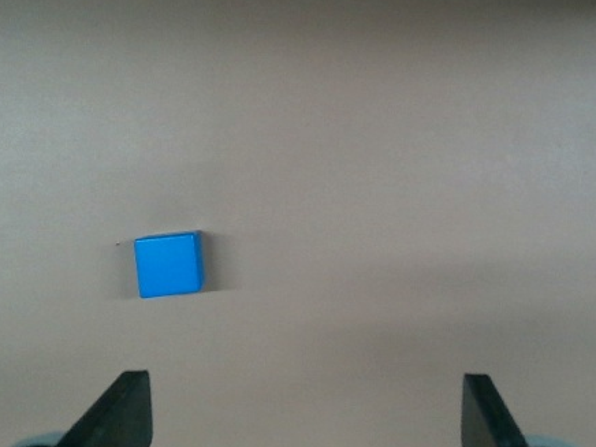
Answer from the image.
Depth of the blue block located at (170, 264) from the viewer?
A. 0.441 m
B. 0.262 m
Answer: A
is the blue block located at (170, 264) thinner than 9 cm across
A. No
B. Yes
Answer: B
